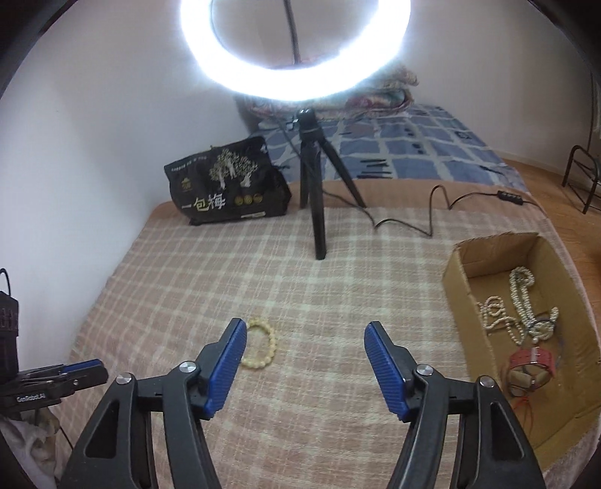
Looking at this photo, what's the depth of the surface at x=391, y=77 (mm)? Somewhere near 643 mm.
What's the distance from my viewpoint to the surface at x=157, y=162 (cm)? Looks like 53.2 cm.
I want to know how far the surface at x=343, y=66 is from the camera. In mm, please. It's roughly 175 mm from the lens.
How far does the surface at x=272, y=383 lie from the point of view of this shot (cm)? Maybe 21.8 cm.
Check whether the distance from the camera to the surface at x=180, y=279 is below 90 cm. yep
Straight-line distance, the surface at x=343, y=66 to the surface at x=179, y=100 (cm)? About 66.8 cm apart.
